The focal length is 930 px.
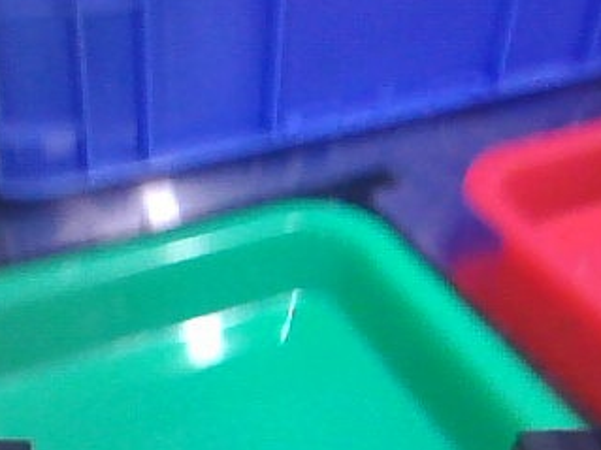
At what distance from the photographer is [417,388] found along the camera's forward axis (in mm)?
317

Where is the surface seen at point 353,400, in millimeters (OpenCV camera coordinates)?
(18, 60, 317)

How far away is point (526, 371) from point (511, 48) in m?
0.269

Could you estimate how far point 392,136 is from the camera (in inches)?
18.52

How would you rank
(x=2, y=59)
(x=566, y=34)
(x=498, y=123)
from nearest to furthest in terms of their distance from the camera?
(x=2, y=59) < (x=498, y=123) < (x=566, y=34)

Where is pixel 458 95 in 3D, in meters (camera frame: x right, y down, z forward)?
(0.084, -0.069, 0.500)

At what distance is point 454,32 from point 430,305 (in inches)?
8.69

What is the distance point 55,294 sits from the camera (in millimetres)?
325

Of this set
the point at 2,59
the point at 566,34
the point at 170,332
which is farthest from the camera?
the point at 566,34

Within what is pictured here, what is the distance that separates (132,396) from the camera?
12.43 inches

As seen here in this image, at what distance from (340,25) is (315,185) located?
0.271 ft

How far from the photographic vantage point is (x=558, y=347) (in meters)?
0.339

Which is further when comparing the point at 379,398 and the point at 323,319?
the point at 323,319

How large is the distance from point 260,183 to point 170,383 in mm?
136

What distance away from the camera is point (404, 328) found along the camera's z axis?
1.062 ft

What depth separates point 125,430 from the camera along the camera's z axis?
303mm

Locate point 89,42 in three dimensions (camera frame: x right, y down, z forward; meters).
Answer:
(-0.089, -0.077, 0.393)

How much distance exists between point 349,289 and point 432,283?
3.5cm

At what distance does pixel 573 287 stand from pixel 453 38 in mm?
204

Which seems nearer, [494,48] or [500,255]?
[500,255]

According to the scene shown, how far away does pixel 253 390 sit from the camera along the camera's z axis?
31.9cm

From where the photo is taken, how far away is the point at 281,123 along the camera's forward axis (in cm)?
46.1

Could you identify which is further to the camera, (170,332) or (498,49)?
(498,49)
